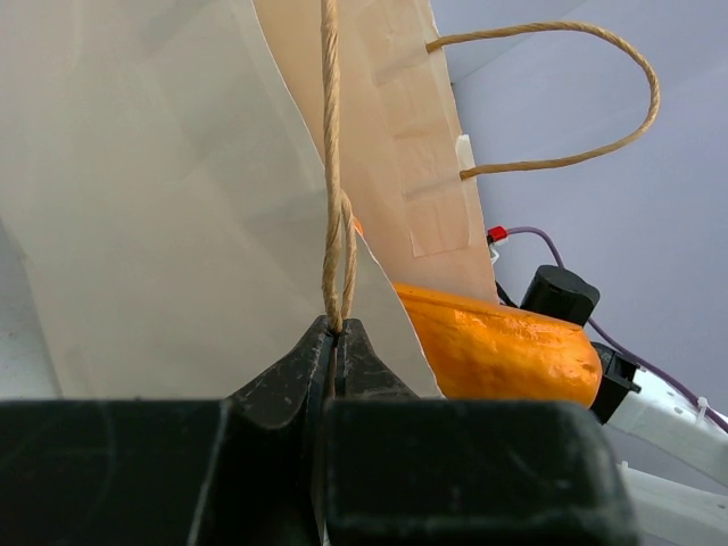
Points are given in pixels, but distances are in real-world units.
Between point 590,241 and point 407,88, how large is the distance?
697mm

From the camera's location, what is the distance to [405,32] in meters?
0.249

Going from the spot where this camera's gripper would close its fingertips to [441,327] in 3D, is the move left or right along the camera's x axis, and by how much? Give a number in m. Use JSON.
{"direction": "right", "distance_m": 0.042}

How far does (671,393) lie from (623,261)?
1.234 feet

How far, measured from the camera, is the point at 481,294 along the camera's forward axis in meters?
0.236

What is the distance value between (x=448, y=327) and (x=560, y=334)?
0.154ft

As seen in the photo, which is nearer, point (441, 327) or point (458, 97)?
point (441, 327)

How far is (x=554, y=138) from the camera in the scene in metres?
0.873

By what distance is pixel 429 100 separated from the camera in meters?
0.246

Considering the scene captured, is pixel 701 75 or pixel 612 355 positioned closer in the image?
pixel 612 355

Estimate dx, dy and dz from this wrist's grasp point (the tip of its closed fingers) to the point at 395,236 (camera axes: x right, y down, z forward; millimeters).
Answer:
(29, -41, 115)

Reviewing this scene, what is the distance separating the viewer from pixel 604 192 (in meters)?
0.808

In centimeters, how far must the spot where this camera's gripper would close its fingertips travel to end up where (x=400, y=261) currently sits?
12.0

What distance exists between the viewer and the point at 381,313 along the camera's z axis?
17.4 cm

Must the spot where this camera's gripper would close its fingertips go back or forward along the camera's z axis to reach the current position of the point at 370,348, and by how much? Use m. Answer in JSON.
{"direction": "back", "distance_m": 0.038}

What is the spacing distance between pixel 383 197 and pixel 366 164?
0.99 inches

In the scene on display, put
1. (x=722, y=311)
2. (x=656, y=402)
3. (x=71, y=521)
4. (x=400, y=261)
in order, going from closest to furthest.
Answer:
1. (x=71, y=521)
2. (x=400, y=261)
3. (x=656, y=402)
4. (x=722, y=311)

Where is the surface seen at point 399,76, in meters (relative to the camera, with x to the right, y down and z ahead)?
(0.025, -0.115, 0.255)

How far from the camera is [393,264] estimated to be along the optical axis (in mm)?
266

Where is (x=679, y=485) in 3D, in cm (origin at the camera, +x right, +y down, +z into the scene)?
(36.1, 23.1, 49.1)

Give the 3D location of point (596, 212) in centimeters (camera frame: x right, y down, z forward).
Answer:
(44.3, -12.0, 81.5)

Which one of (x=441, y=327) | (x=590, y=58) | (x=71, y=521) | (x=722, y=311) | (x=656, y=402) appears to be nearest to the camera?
(x=71, y=521)

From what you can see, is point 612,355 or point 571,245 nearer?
point 612,355

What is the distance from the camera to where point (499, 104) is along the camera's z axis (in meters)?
0.956

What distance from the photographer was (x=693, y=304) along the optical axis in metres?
0.709

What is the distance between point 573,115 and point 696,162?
227 mm

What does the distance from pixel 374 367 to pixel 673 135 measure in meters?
0.872
